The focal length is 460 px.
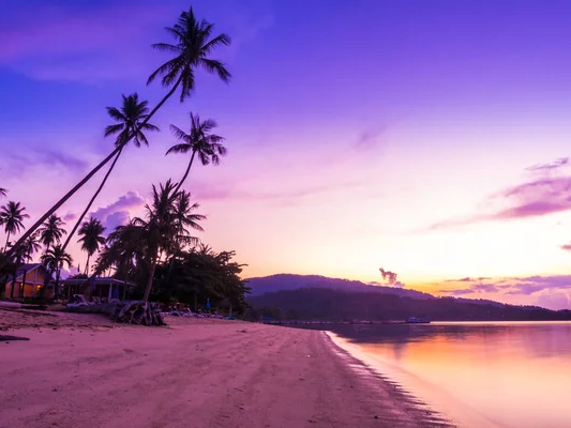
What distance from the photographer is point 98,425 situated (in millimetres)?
4681

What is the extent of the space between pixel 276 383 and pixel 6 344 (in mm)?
5407

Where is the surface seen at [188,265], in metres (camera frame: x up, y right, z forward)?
(-5.39, -10.08, 47.85)

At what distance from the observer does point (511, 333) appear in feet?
161

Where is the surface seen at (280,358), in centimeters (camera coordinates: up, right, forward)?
(-417, -15, 1320)

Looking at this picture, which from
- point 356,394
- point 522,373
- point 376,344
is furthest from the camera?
point 376,344

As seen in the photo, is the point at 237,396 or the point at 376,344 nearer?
the point at 237,396

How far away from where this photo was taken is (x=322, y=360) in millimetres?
14885

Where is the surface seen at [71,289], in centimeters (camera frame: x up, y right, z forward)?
(-1011, -2861, 6217)

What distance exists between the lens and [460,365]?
17.7 meters

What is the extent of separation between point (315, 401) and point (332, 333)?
46.2 m

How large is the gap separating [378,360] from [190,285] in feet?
99.5

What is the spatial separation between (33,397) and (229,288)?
49.3 meters

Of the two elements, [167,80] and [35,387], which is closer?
[35,387]

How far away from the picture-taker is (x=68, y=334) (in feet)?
40.1

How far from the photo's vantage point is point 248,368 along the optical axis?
9.91 meters

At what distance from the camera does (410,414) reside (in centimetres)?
728

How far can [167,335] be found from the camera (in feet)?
54.3

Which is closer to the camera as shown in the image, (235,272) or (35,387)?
(35,387)

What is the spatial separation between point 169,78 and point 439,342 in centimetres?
2480

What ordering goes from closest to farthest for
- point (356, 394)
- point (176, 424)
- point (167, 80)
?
point (176, 424)
point (356, 394)
point (167, 80)

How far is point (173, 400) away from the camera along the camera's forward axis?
6038 mm

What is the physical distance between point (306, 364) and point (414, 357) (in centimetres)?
983
